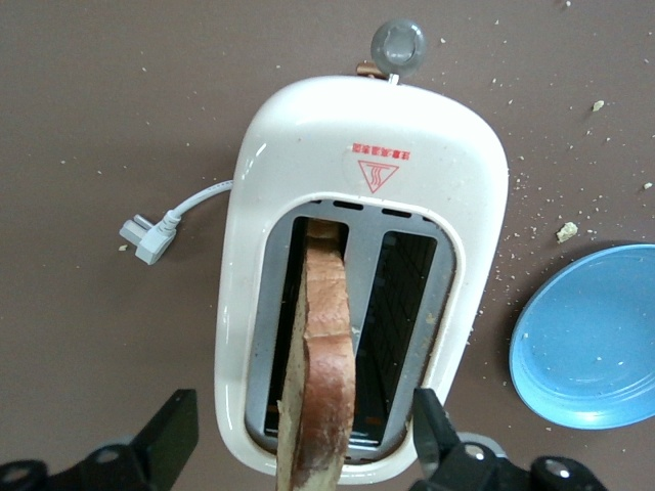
The camera is separated from the surface at 251,297 by nineteen centimetres.
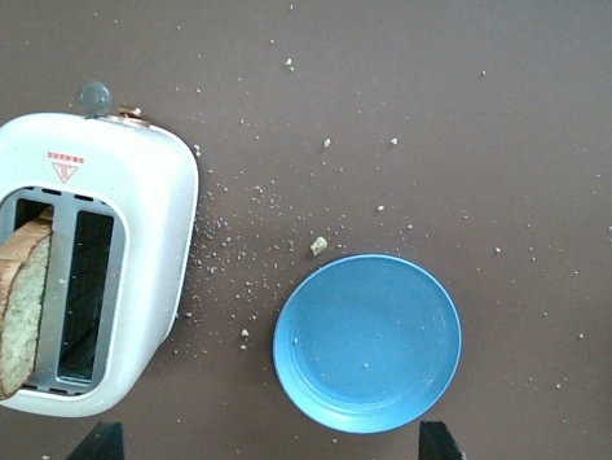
The camera is separated from the surface at 509,351 by fifty-six centimetres.
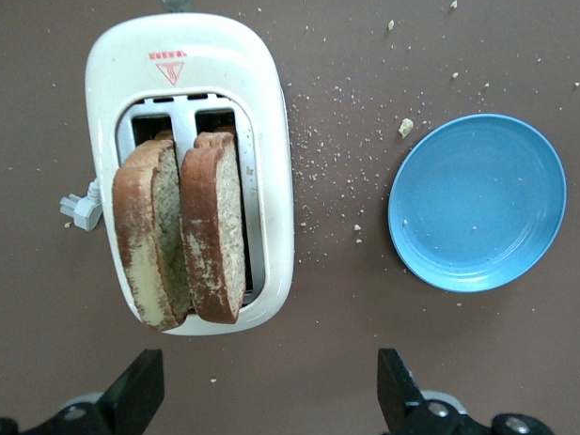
The camera is separated from the surface at 28,57 by thirty-seven centimetres.
